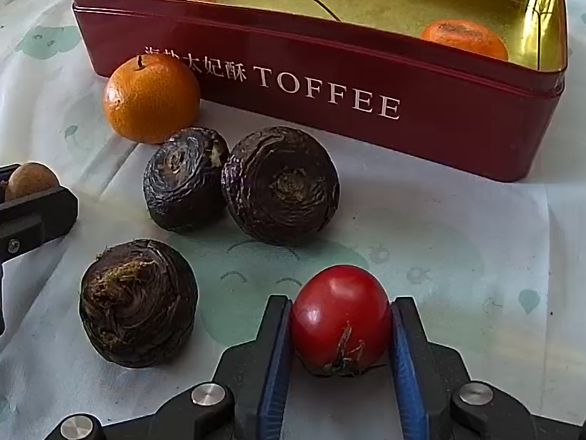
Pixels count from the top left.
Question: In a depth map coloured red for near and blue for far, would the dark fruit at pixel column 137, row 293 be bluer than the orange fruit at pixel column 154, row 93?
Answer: No

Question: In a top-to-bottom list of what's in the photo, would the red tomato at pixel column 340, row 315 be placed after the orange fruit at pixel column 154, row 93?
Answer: Yes

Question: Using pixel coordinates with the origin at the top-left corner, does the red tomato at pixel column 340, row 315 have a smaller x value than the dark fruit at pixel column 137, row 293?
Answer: No

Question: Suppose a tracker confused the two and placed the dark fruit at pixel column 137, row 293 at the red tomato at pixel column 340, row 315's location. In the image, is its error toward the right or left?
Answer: Right

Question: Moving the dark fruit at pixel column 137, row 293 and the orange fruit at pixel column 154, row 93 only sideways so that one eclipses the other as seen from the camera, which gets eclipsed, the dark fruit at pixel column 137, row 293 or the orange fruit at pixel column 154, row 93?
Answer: The orange fruit

